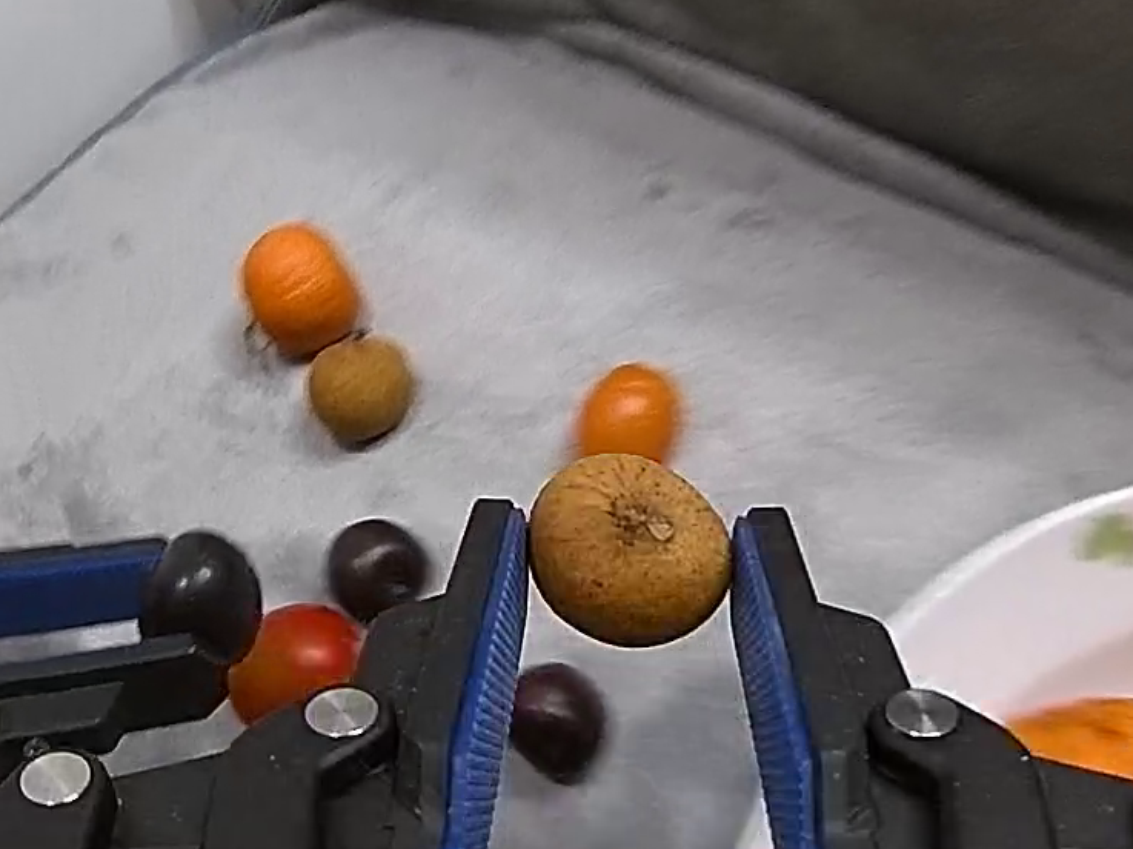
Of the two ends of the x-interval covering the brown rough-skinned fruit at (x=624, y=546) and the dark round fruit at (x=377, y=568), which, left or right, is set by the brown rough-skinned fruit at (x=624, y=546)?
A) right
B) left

A

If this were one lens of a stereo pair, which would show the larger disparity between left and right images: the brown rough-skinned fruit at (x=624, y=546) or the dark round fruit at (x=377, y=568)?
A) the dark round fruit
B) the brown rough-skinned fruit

B

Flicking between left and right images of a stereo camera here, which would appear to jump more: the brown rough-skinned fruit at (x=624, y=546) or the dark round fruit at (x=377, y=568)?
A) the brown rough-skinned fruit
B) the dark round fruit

A

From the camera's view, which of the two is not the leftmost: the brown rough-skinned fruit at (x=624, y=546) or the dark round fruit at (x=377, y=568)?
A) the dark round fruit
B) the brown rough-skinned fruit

B

